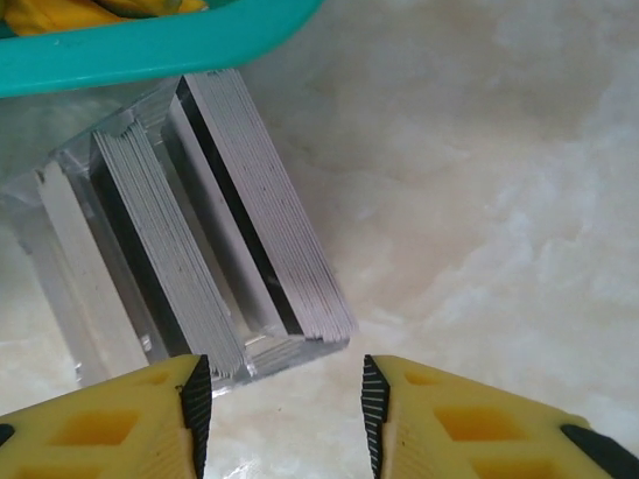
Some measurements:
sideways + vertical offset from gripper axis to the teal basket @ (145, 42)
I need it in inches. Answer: 1.3 in to the left, 2.4 in up.
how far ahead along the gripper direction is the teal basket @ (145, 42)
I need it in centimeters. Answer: About 4.5 cm.
